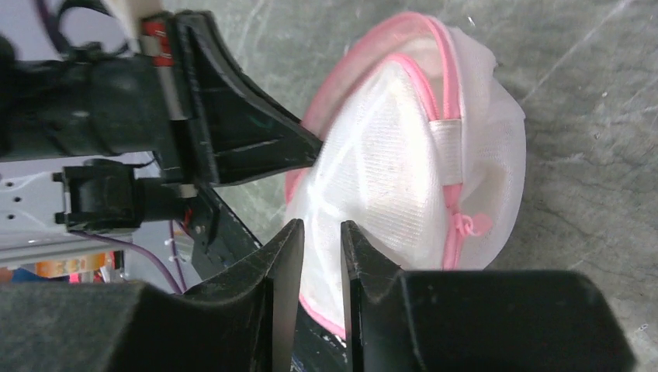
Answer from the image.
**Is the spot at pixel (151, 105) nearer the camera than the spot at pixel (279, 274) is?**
no

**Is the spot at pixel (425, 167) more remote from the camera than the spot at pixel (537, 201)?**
no

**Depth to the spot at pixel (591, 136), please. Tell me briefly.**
Depth: 0.154 m.

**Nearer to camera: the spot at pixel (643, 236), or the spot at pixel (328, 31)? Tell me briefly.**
The nearer one is the spot at pixel (643, 236).

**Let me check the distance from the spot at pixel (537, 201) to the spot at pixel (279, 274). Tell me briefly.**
That's roughly 0.143 m.

